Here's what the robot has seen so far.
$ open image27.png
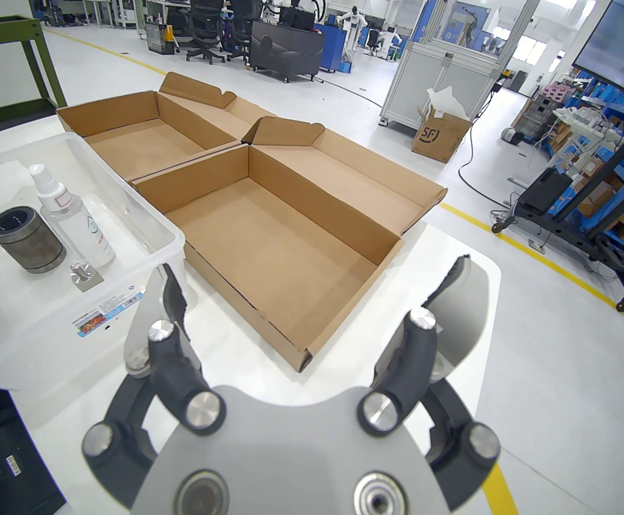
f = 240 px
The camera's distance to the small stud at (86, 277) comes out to 24 cm.
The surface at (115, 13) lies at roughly 347 cm from the camera.
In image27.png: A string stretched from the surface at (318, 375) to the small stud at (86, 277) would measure 27 cm.
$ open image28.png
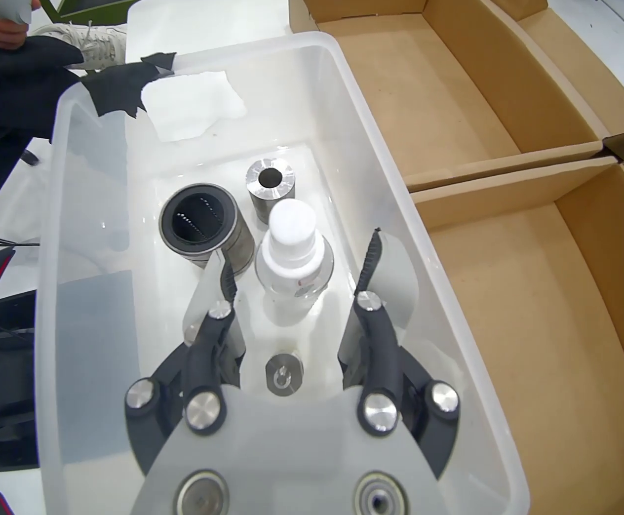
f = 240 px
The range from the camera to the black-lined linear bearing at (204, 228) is 19 cm.
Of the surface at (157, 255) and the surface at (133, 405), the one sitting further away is the surface at (157, 255).
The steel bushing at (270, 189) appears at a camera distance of 17 cm.
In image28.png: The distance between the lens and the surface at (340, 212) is 22 cm.
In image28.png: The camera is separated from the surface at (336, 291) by 21 cm.
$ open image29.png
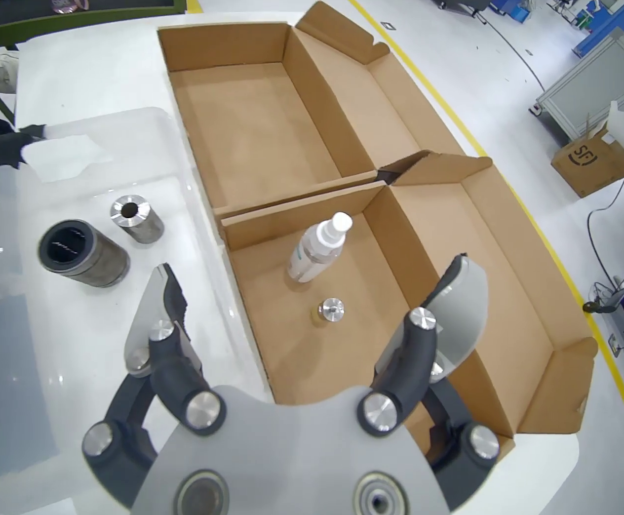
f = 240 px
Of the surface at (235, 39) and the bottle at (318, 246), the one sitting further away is the surface at (235, 39).
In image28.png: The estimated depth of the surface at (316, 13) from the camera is 29 cm.
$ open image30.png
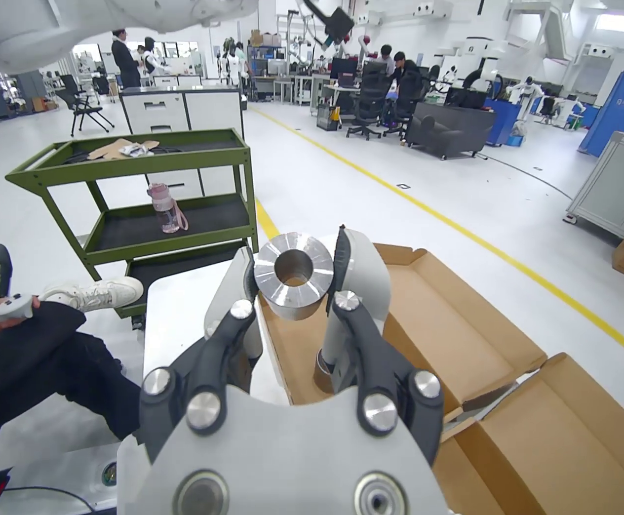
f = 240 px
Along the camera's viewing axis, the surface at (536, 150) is 372 cm out.
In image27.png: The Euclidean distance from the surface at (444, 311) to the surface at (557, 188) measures 225 cm.
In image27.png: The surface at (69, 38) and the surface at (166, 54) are 183 cm apart.
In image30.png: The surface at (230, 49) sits 455 cm from the camera.
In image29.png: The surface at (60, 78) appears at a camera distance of 31 cm.
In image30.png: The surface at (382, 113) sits 368 cm from the camera.
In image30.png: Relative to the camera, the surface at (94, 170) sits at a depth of 63 cm.
